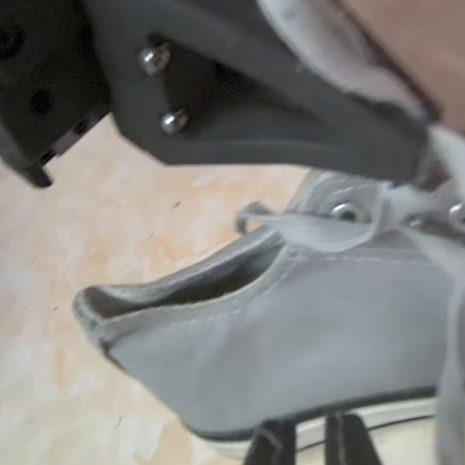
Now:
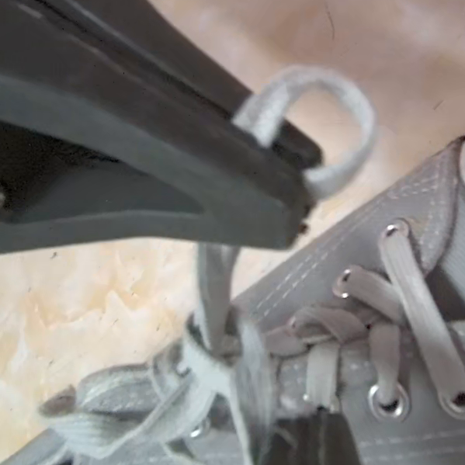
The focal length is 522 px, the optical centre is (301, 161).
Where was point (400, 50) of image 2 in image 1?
out of view
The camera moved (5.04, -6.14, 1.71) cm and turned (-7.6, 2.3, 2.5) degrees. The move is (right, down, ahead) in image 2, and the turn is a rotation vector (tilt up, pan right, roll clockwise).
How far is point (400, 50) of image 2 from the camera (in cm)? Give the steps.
In image 1: out of view, so can't triangulate
Estimated depth ≈ 21.6 cm
